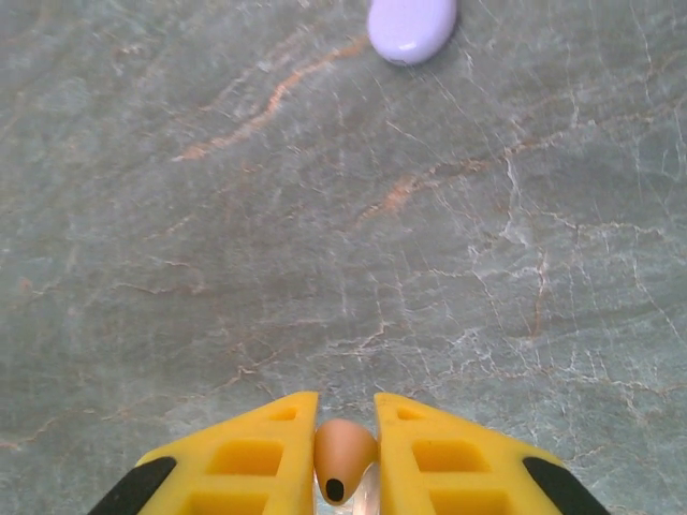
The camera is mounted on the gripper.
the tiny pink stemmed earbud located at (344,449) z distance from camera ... 0.08 meters
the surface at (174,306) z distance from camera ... 0.31 meters
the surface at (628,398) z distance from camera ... 0.18 meters
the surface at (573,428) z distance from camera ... 0.19 meters
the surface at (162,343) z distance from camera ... 0.31 meters
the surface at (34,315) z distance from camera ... 0.39 meters
